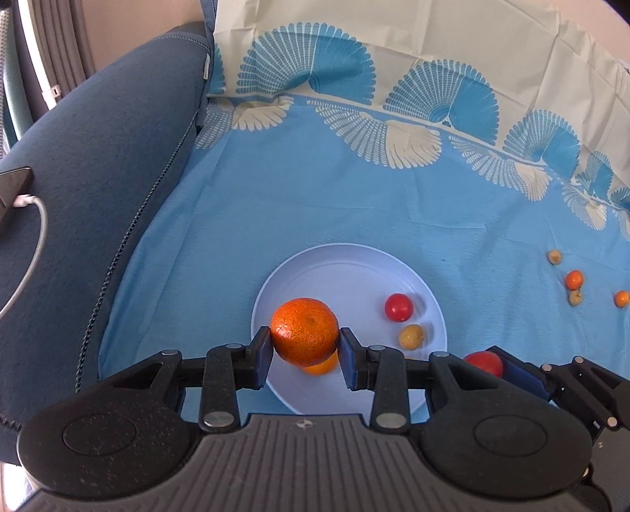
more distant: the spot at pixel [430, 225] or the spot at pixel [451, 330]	spot at pixel [430, 225]
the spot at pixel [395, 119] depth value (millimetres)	488
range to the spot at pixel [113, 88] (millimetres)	260
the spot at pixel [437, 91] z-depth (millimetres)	458
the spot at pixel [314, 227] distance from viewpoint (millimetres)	352
